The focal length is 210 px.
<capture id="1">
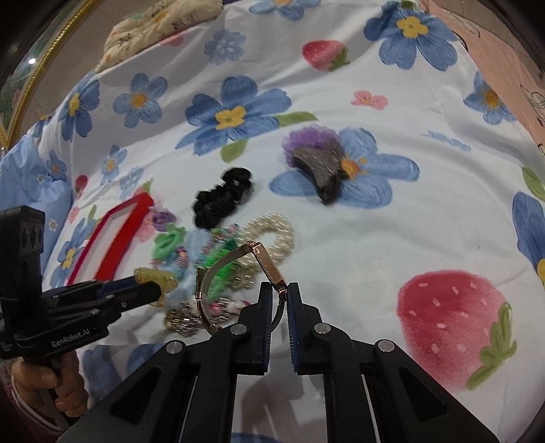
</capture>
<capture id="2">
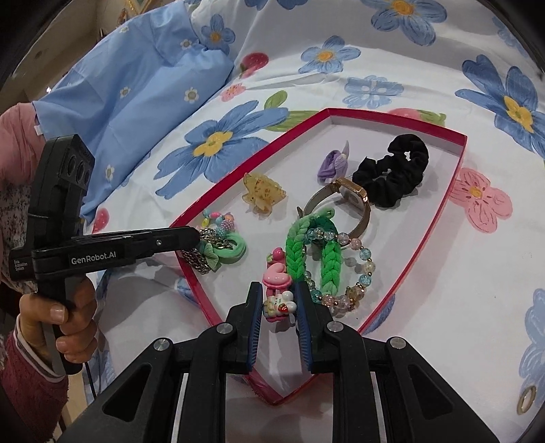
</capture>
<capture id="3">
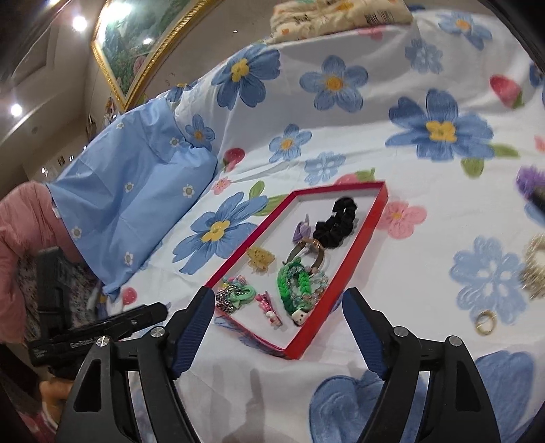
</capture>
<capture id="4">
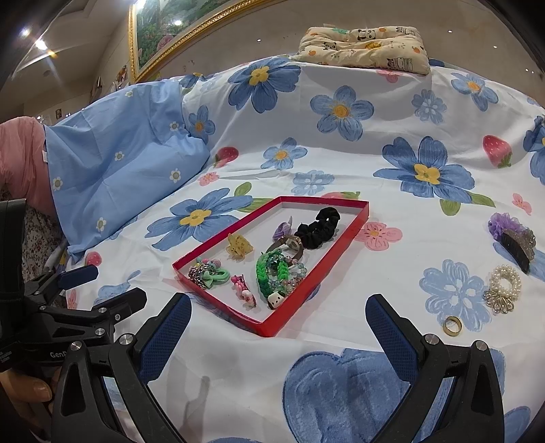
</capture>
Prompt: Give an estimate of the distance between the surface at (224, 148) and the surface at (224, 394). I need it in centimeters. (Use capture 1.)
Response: 37 cm.

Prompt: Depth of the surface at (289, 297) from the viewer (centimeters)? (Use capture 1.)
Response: 11 cm.

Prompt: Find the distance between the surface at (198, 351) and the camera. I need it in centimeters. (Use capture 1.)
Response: 7 cm.

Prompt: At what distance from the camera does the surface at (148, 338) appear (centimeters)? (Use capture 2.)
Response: 12 cm.

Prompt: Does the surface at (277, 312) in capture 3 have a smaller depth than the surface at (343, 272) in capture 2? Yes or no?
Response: No.

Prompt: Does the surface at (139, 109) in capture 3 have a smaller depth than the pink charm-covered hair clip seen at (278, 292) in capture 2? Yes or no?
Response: No.

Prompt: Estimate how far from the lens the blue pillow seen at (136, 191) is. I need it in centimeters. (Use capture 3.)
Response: 70 cm.

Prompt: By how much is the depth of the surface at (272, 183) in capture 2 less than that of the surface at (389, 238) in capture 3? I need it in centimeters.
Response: 4 cm.

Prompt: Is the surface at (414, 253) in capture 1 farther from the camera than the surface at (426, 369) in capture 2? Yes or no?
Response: Yes.

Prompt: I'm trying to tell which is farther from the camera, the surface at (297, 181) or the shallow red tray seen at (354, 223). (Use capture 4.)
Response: The surface at (297, 181).

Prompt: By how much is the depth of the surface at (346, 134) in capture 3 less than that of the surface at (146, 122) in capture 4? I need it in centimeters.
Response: 22 cm.

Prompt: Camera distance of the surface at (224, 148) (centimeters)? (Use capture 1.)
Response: 35 cm.

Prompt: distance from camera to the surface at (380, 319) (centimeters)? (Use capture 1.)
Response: 12 cm.

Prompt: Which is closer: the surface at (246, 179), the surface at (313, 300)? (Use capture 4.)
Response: The surface at (313, 300).

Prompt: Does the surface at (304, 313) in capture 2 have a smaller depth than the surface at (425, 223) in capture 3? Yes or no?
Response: Yes.

